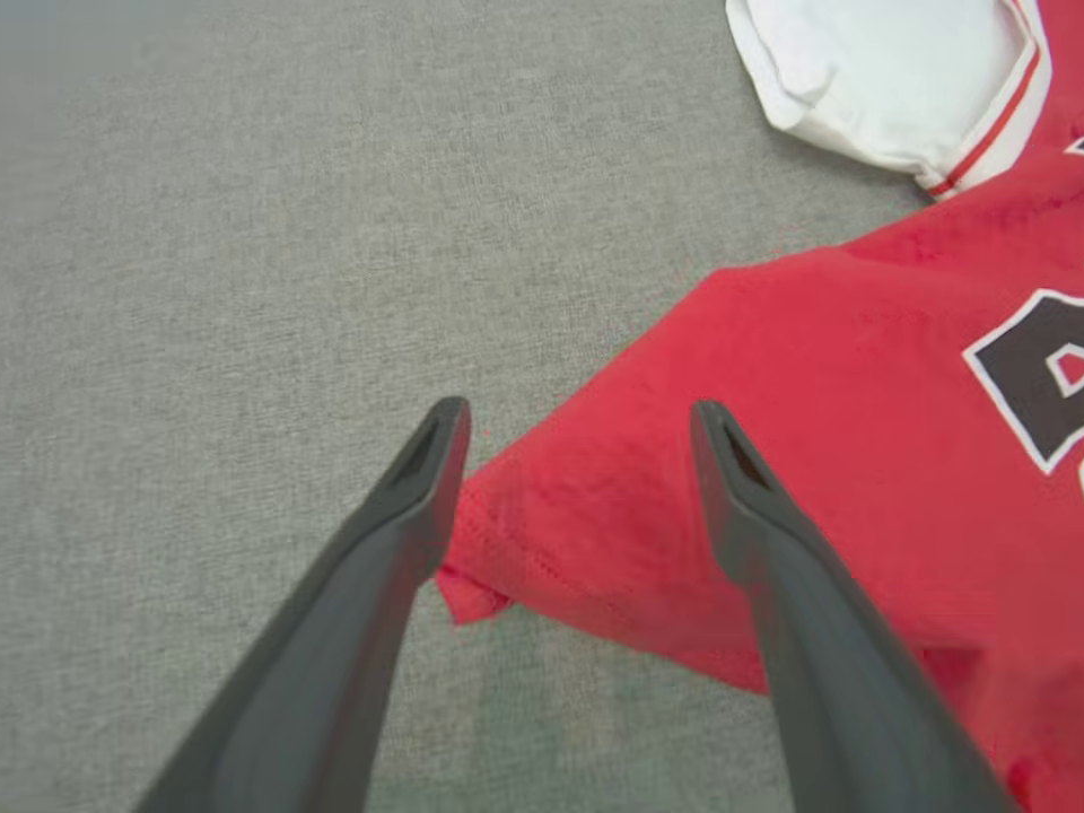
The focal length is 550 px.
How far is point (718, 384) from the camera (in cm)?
14.5
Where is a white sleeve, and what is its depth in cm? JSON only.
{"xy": [891, 77], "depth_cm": 20.7}
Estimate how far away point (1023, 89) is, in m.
0.187
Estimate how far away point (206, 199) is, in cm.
20.3
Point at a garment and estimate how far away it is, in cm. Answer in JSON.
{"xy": [996, 374], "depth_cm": 15.1}
